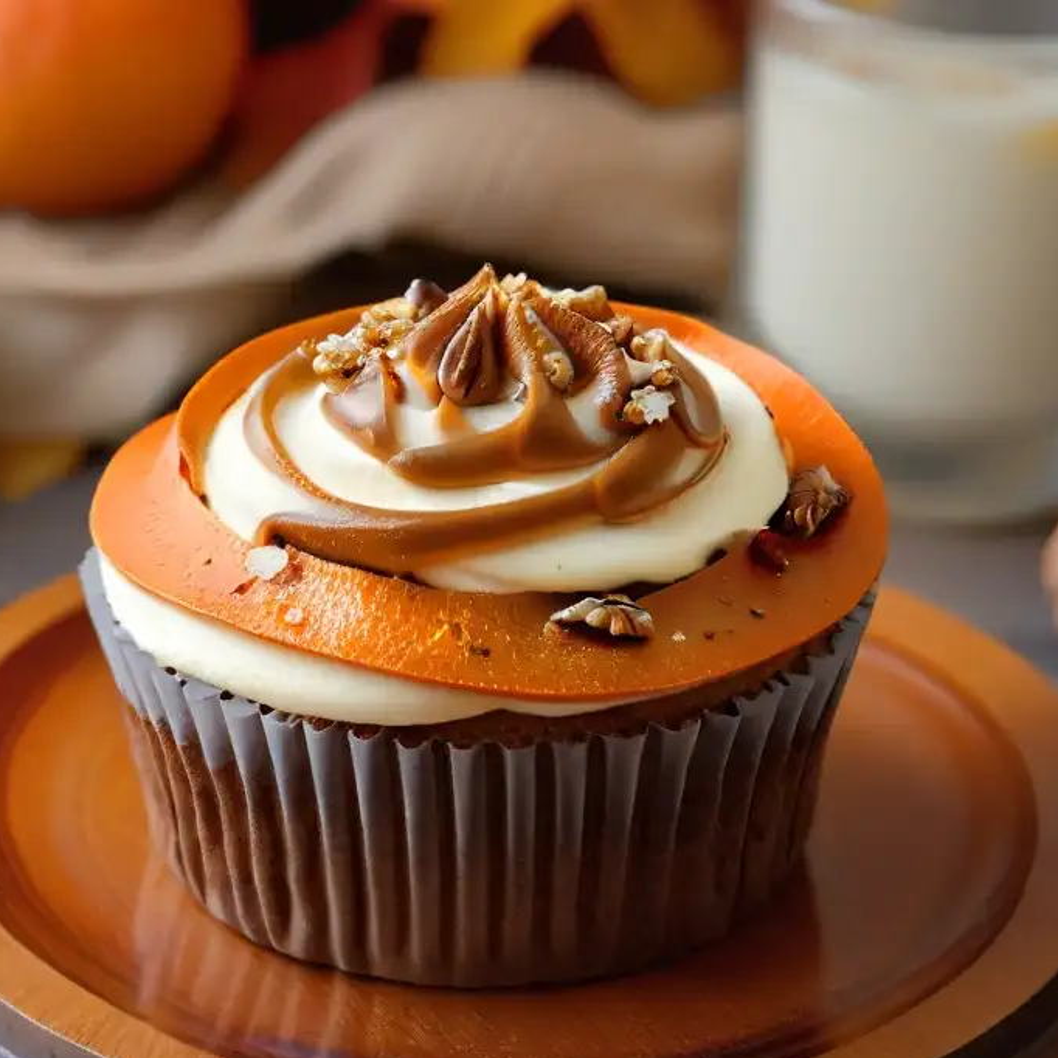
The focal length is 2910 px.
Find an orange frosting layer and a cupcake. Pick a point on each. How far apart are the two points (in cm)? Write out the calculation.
Orange frosting layer: pixel (484, 621), depth ~ 28.5 cm
Cupcake: pixel (489, 632), depth ~ 28.4 cm
Gap across the image ~ 0.1 cm
Depth gap = 28.5 - 28.4 = 0.1 cm
Straight-line distance = sqrt(gap across the image**2 + depth gap**2) = sqrt(0.1**2 + 0.1**2) = 0.1 cm
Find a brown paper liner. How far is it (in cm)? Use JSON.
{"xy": [481, 826], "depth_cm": 29.4}
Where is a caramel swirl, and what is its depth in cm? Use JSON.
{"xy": [466, 374], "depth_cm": 29.6}
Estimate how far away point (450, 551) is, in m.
0.286
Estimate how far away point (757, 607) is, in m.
0.290
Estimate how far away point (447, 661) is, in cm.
28.1
